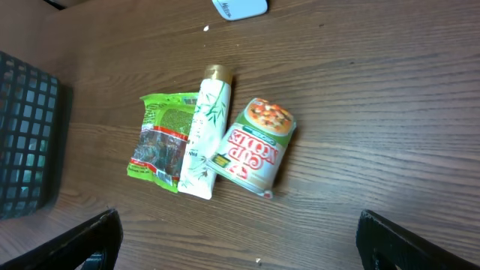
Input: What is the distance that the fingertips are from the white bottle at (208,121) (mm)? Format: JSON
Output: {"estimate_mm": 285}
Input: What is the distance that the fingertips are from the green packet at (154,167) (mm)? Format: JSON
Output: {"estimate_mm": 362}
